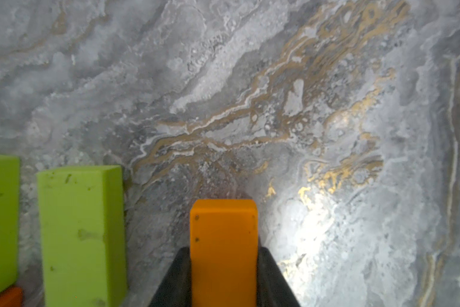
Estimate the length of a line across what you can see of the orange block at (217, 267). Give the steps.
True size ~ 2.6 cm
Edges: (191, 267), (257, 267)
Size in the image = 257 - 191 = 66 px
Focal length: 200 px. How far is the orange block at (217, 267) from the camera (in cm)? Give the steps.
Depth = focal length * true size / size in the image = 200 * 2.6 / 66 = 7.9 cm
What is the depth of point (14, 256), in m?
0.10
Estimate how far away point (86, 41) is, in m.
0.09
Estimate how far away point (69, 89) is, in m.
0.09
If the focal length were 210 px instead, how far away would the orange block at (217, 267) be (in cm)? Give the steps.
Depth = focal length * true size / size in the image = 210 * 2.6 / 66 = 8.3 cm
